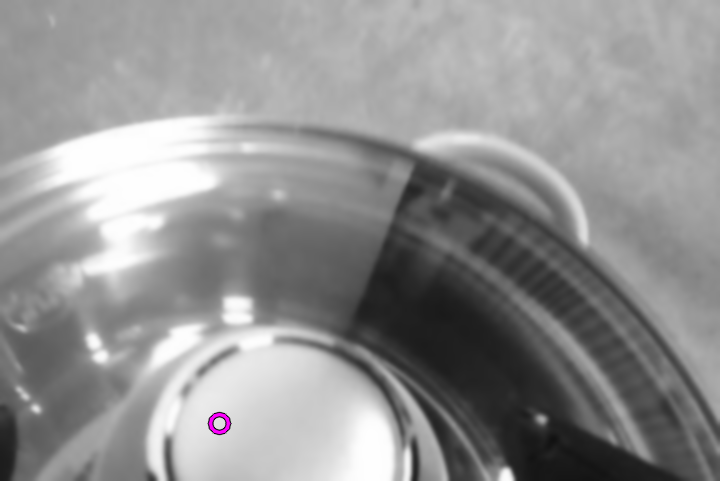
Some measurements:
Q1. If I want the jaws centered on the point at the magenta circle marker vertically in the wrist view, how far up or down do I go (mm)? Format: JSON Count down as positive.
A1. {"down_mm": -3}

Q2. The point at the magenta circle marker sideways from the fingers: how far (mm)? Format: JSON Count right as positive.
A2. {"right_mm": -7}

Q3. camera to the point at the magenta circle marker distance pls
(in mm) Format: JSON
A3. {"estimate_mm": 128}

